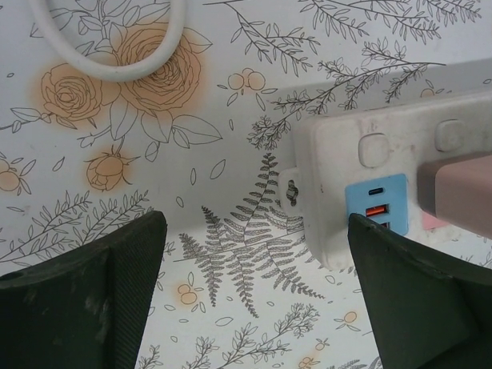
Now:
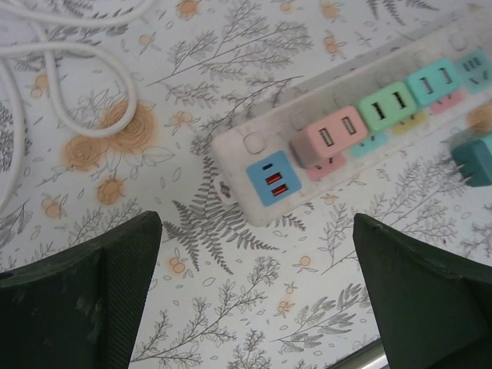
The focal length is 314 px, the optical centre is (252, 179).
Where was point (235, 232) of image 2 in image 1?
[277, 267]
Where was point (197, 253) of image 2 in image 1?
[218, 284]
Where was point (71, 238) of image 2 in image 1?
[34, 229]
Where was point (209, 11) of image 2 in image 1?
out of view
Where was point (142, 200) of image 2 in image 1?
[156, 196]
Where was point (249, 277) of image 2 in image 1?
[276, 324]
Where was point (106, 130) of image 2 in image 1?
[121, 69]
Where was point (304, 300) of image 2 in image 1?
[332, 360]
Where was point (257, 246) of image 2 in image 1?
[299, 290]
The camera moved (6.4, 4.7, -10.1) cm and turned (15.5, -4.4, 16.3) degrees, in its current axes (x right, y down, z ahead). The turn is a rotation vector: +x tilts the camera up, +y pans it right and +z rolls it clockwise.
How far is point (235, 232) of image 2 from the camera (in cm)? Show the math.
Same point in image 1: (277, 267)
Lens distortion: small
Without the rotation = (277, 267) rotated by (-15.5, 4.4, -16.3) degrees = (346, 353)
Parallax in y = 353 - 232 = 121 px
Pixels from centre = 353 - 179 = 174 px
Depth = (focal length * move down - pixels from centre * move ahead) / parallax = (314 * 4.7 - 174 * (-10.1)) / 121 = (1475.8 - (-1757.4)) / 121 = 3233.2 / 121 = 26.7 cm
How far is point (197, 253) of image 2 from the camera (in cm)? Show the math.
Same point in image 1: (218, 284)
Lens distortion: small
Without the rotation = (218, 284) rotated by (-15.5, 4.4, -16.3) degrees = (287, 392)
Parallax in y = 392 - 253 = 139 px
Pixels from centre = 392 - 179 = 213 px
Depth = (focal length * move down - pixels from centre * move ahead) / parallax = (314 * 4.7 - 213 * (-10.1)) / 139 = (1475.8 - (-2151.3)) / 139 = 3627.1 / 139 = 26.1 cm
